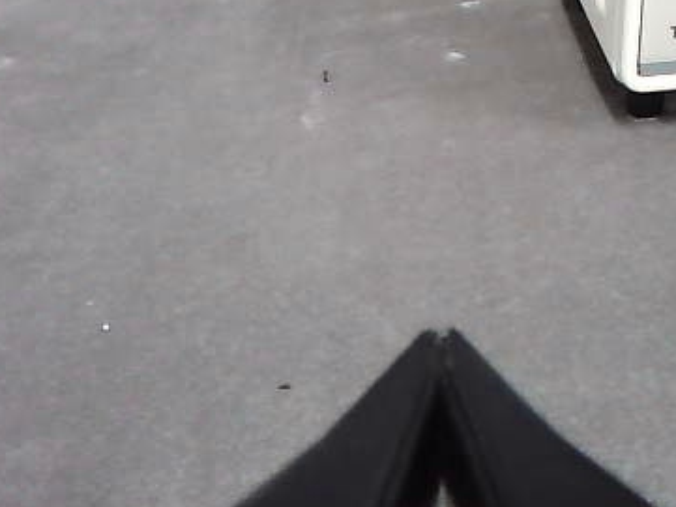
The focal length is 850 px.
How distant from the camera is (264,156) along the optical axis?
42.7cm

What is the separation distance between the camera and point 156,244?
378 mm

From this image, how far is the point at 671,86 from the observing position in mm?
377

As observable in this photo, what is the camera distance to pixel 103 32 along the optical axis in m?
0.590

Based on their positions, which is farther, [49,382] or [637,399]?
[49,382]

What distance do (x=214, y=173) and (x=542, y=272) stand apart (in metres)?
0.175

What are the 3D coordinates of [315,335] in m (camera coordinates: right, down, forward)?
(-0.008, 0.030, 0.317)

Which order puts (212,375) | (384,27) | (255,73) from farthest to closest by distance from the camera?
(384,27) → (255,73) → (212,375)

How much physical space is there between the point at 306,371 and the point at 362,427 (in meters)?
0.204

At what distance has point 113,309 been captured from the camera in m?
0.346

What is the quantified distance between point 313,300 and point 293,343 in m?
0.024

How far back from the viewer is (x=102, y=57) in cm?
55.6

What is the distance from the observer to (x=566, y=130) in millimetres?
409

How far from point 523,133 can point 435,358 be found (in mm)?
314

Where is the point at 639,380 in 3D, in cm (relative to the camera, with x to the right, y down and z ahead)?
(9.9, 4.2, 27.4)

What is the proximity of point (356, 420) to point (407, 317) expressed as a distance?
21.6 centimetres

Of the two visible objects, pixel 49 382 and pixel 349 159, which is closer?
pixel 49 382

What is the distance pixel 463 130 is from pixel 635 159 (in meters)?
0.089

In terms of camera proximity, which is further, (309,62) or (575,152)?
(309,62)

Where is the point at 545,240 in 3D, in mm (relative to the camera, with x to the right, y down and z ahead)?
(85, -5, 342)

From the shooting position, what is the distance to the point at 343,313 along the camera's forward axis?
324mm

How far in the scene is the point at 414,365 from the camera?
116 mm

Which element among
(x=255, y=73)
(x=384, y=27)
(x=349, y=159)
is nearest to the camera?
(x=349, y=159)
